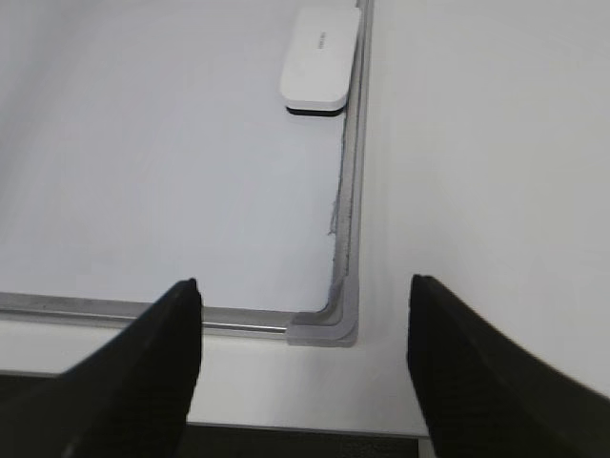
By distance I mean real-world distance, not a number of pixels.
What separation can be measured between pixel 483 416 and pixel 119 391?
0.059 metres

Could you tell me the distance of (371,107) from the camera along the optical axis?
0.435 m

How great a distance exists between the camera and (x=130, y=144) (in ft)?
1.388

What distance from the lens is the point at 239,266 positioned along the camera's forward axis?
349 millimetres

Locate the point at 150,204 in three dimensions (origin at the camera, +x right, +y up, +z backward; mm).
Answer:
(-129, 6, -386)

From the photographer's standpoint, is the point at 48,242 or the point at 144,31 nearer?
the point at 48,242

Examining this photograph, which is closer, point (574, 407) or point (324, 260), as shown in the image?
point (574, 407)

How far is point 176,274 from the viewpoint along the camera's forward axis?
35.0cm

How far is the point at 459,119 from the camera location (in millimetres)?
421

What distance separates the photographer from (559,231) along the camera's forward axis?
35.4 centimetres

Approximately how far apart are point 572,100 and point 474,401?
0.421 meters

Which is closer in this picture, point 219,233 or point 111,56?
point 219,233

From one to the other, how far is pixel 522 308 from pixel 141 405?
304 mm

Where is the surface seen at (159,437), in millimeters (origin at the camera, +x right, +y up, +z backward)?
(-28, -42, -89)

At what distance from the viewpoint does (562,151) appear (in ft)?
1.294

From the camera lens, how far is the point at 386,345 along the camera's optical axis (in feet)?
1.038

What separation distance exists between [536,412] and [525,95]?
42.2cm

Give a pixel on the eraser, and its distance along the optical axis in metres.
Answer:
(321, 59), 0.431 metres
